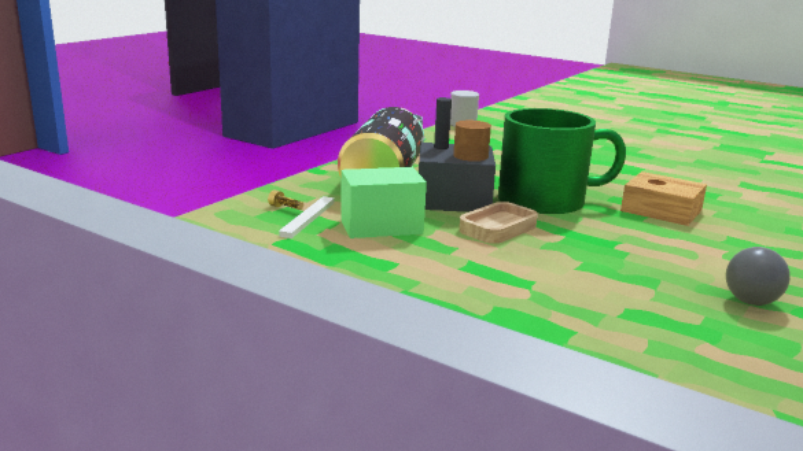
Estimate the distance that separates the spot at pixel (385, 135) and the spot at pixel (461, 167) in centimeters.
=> About 8.0 centimetres
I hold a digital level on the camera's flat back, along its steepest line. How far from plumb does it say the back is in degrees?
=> About 21°
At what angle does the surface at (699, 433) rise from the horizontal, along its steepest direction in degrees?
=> About 0°
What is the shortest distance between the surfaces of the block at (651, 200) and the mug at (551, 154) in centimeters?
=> About 1.4 centimetres
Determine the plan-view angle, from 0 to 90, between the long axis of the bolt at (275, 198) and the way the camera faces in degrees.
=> About 56°
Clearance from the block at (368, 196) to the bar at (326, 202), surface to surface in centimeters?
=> About 2.2 centimetres
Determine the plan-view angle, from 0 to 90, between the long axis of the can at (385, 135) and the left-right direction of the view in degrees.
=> About 79°
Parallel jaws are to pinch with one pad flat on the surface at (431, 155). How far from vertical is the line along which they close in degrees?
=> About 2°
